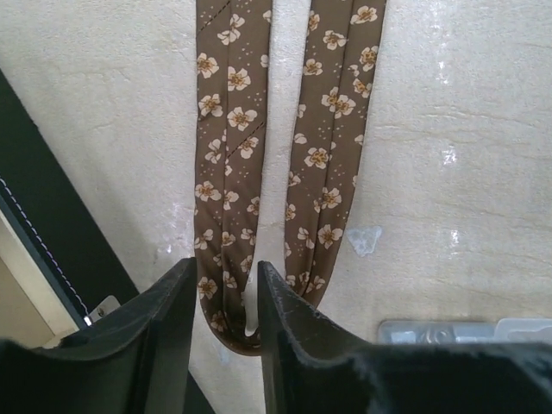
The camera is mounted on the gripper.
* **the fabric located at (346, 21) L/R:** right
* **tool tip to the fabric located at (346, 21) along axis (centimeters):** 9.6
